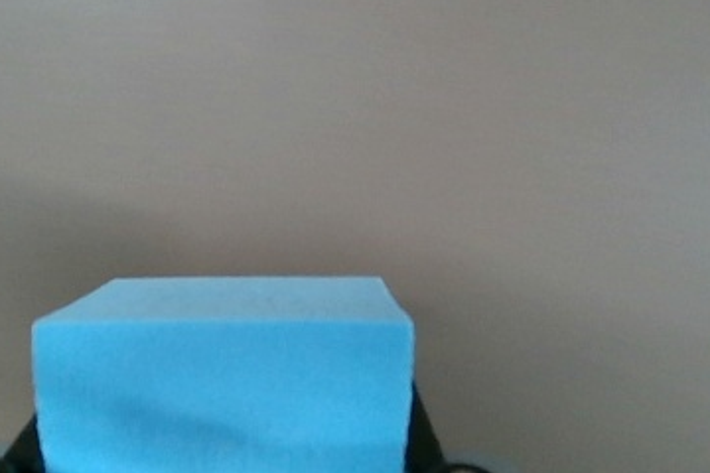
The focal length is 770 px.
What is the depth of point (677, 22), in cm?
25.1
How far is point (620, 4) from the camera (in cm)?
24.9
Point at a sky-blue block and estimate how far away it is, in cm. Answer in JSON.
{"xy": [221, 412], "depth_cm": 12.3}
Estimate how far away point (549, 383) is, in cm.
25.0
